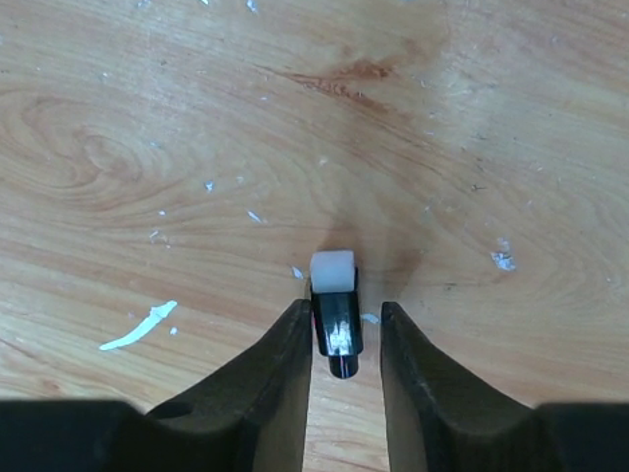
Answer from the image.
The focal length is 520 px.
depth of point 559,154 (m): 0.126
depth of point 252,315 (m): 0.159
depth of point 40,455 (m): 0.032
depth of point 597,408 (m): 0.033
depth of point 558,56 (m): 0.114
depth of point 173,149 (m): 0.133
